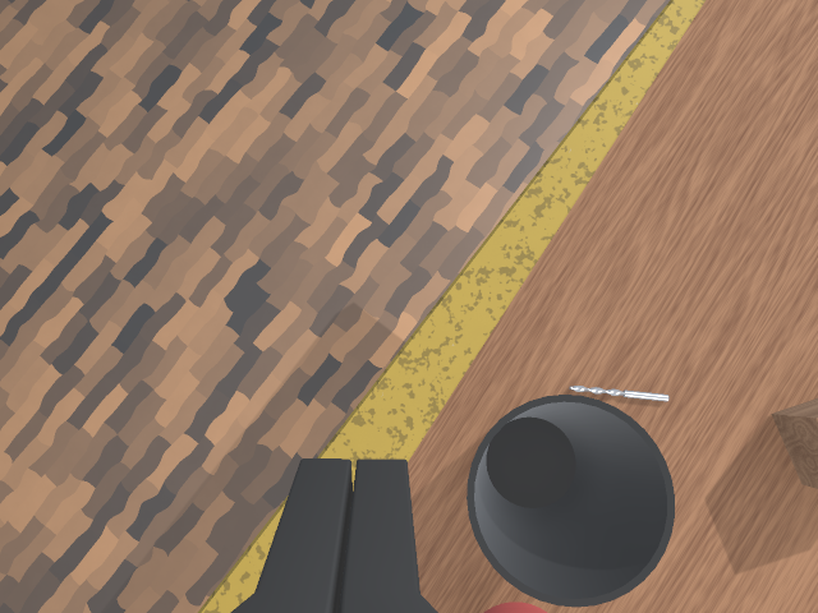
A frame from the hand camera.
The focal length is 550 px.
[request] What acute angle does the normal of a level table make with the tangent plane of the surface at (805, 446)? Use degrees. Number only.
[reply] 0
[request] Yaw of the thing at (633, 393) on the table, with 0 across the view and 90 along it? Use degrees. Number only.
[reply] 6
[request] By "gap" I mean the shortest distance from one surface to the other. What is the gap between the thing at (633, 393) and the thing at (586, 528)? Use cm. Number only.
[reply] 1.9
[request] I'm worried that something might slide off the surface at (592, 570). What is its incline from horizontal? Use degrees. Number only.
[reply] 83
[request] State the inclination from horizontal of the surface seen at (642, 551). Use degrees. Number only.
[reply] 83
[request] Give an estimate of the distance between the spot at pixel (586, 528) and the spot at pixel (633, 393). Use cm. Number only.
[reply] 8.8
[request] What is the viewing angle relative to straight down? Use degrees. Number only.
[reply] 9
